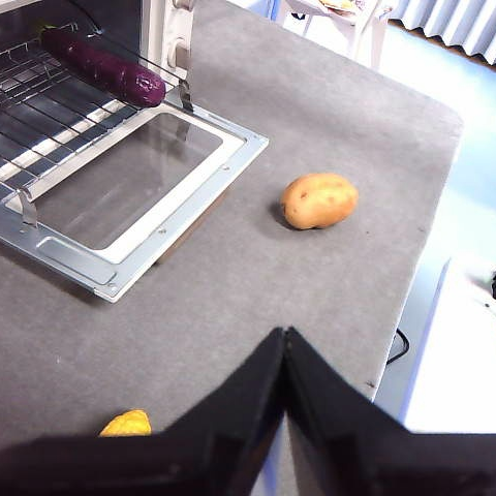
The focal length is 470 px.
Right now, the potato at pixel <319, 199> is 41 cm from the gripper tips.
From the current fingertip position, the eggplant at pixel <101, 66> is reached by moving 18 cm left, 8 cm up and 39 cm forward.
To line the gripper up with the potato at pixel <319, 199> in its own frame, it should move 4 cm right and 6 cm down.
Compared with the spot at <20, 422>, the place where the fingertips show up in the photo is higher.
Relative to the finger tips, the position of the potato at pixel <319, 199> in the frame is higher.
